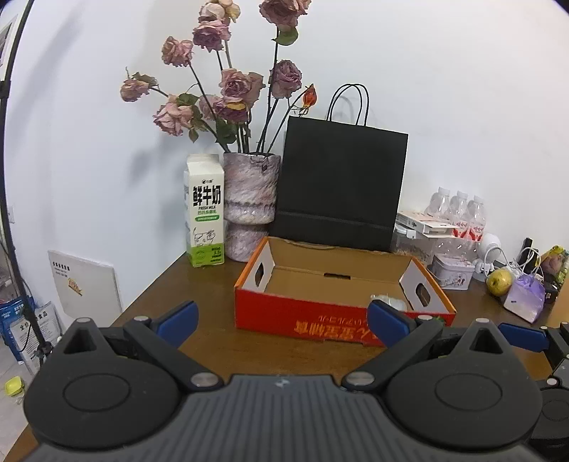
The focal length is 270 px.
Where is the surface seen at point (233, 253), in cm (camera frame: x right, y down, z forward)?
(-11.1, 3.8, 59.4)

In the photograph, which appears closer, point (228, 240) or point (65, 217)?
point (228, 240)

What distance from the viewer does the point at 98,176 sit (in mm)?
683

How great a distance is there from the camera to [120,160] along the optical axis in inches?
26.05

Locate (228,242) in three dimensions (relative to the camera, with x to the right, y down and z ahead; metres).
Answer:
(-0.125, 0.013, 0.598)

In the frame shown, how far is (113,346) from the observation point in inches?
3.10

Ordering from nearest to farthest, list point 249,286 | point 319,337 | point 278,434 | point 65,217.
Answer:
point 278,434 < point 319,337 < point 249,286 < point 65,217

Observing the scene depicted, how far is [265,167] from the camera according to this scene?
0.512m

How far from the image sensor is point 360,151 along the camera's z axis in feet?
1.644

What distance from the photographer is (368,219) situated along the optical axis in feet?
1.756

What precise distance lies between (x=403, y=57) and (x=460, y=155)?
0.297 meters

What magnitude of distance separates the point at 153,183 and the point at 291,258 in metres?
0.444

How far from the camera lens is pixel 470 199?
0.599m

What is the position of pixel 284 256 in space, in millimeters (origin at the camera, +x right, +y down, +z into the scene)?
(3, 42, 567)

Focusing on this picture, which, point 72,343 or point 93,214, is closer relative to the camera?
point 72,343

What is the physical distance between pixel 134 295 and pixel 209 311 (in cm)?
57.4

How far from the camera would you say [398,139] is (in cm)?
47.3

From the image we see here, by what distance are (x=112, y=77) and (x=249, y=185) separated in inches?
23.50

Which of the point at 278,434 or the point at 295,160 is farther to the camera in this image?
the point at 295,160

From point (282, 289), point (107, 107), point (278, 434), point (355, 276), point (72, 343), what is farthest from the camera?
point (107, 107)

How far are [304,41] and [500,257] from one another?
79.3 cm

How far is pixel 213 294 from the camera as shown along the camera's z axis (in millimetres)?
455

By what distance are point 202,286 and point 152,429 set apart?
461 mm
